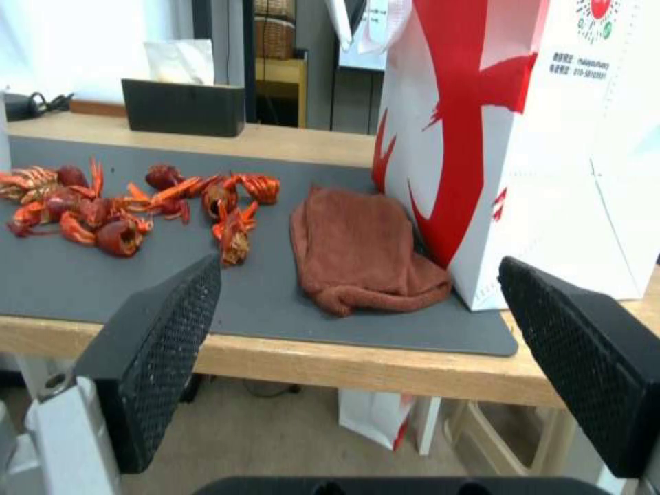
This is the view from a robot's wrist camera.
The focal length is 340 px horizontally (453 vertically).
Prompt: Which is nearer to us in this shot, the point at <463, 443> or the point at <563, 60>?
Response: point at <563, 60>

Prompt: Estimate the distance from the camera to the point at <623, 275>. (Unit: m) Just the number.
Response: 0.332

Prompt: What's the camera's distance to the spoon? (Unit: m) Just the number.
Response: Spoon not visible.

Prompt: Give a pixel on a rust-red towel, and its distance along the optical axis in m.
Response: <357, 251>, 0.339 m

